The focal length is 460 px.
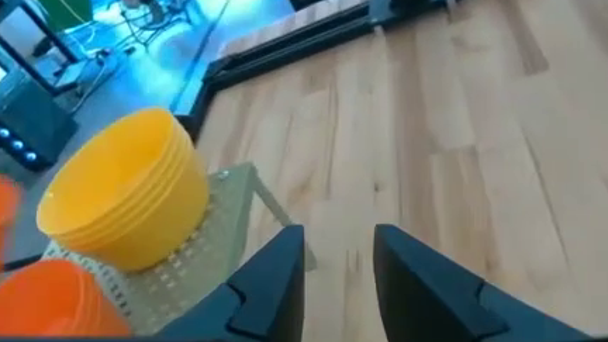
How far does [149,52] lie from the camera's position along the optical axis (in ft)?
13.72

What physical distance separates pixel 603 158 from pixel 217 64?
2.179ft

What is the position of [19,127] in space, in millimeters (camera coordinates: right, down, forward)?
(-2124, -326, 3352)

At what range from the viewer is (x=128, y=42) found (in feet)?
14.88

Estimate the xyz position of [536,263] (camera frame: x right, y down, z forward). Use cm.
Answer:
(17.5, 7.0, 34.2)

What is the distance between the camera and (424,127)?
50.2cm

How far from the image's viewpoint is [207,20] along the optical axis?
4.01 metres

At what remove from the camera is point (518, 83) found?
1.576 feet

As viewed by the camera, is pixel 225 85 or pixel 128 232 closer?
pixel 128 232

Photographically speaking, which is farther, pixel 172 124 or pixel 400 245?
pixel 172 124

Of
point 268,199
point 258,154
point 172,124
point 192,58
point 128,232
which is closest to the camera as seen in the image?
point 128,232

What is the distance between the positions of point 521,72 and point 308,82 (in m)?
0.30

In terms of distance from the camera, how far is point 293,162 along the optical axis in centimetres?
57.1

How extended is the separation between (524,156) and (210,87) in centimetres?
55.9

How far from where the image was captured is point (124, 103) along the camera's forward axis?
3591 mm

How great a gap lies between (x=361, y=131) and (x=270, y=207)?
0.682 ft

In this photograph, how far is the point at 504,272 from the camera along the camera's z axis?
349mm

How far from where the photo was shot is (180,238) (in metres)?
0.33

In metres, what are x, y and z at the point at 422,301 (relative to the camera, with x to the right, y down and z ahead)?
(0.019, 0.021, 0.075)

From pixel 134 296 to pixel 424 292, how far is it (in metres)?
0.28

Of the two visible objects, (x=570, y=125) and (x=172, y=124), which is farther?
(x=570, y=125)

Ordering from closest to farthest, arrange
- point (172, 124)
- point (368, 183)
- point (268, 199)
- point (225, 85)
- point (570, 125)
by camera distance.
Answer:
point (172, 124)
point (268, 199)
point (570, 125)
point (368, 183)
point (225, 85)

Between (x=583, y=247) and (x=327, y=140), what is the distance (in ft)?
1.01
